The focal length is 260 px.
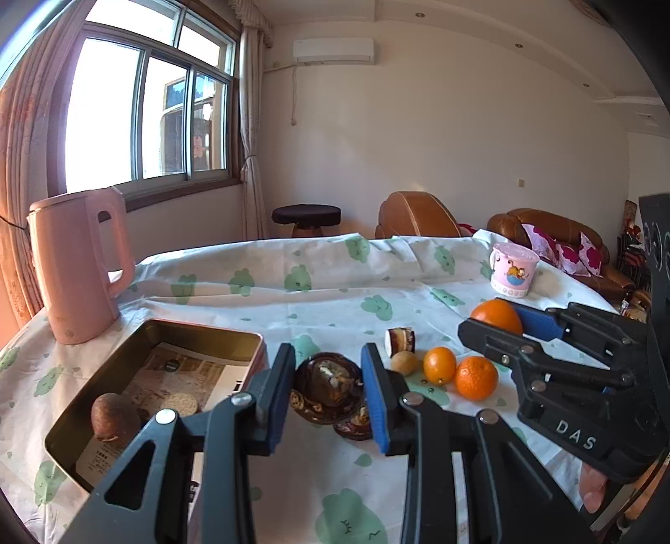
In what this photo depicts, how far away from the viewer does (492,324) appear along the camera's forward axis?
0.123 metres

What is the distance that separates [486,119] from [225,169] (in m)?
2.627

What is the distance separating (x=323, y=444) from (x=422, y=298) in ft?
0.939

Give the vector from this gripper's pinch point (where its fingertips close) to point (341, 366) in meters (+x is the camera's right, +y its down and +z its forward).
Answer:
(0.007, 0.002, -0.018)

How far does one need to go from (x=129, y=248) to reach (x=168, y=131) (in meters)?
1.529

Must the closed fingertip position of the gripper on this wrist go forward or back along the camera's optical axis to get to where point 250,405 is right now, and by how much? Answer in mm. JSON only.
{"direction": "back", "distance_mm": 57}

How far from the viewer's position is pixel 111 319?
29.2 centimetres

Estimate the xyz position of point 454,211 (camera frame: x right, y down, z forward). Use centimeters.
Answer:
(129.6, -76.2, 231.5)

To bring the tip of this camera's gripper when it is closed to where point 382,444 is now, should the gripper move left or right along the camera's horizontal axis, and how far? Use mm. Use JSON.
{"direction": "right", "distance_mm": 17}

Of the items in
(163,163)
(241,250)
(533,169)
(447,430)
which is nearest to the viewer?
(447,430)

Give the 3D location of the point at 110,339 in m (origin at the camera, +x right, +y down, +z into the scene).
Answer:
(-0.305, 0.074, 0.258)

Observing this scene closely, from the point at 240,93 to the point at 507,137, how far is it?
2.685m

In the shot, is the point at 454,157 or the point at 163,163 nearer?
the point at 163,163

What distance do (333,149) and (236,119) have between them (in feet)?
3.196

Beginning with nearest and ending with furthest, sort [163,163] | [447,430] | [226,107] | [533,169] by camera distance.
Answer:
[447,430]
[163,163]
[226,107]
[533,169]

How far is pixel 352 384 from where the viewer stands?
0.108 meters

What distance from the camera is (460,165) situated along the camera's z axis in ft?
6.914

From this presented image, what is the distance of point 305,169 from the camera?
232.4 centimetres

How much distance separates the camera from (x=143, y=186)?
1073 mm

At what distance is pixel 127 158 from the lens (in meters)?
0.933

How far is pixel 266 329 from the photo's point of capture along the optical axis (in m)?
0.301

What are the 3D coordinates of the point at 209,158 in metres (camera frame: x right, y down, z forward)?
(-0.970, -1.047, 1.752)

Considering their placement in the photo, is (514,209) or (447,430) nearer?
(447,430)

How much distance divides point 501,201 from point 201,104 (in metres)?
2.986

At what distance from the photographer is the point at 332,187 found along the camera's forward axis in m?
2.377

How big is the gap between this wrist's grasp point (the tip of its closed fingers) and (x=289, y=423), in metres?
0.104

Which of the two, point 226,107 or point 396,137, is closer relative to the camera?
point 226,107
